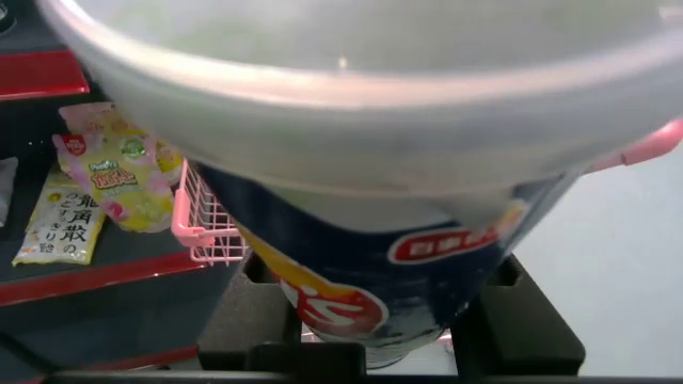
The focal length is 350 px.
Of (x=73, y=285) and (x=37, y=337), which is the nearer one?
(x=73, y=285)

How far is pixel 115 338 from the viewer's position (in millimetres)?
988

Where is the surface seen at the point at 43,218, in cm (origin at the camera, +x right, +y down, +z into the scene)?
(-57.8, 5.1, 69.5)

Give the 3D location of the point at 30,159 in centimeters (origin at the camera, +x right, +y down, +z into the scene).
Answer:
(-69.2, -7.3, 79.9)

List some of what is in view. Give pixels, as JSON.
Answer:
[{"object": "clear plastic lid", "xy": [363, 128]}, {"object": "pink wire cart", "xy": [203, 213]}]

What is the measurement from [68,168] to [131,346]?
1.980ft

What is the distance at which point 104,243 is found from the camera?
0.69 metres

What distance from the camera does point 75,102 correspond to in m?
0.63

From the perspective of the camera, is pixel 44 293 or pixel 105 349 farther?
pixel 105 349

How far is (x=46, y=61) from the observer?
1.155 ft

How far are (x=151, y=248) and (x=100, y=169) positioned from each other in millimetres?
173

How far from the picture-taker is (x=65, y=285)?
0.68m

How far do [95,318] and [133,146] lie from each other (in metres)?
0.70

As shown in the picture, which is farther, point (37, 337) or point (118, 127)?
point (37, 337)

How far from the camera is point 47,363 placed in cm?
95.4

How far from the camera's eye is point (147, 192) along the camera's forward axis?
2.113 ft

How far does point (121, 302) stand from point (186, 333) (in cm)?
22.6

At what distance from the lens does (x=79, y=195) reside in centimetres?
72.5
